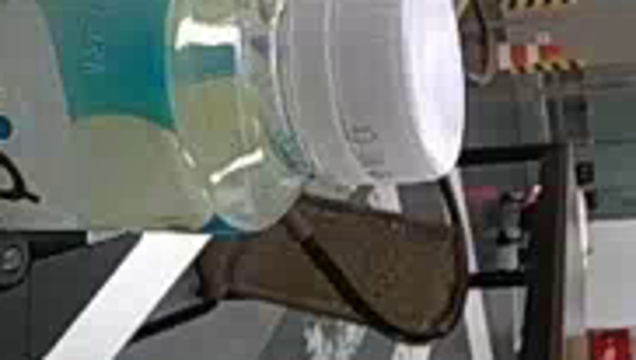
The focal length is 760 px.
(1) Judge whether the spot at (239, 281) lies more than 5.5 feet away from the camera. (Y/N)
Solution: N
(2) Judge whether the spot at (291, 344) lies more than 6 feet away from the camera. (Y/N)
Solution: Y
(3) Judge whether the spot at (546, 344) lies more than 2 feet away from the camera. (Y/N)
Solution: Y
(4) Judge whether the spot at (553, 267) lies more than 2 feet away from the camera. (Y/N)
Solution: Y
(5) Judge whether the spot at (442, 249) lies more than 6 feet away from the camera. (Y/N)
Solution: N
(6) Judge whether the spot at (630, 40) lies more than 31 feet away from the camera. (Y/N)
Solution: N
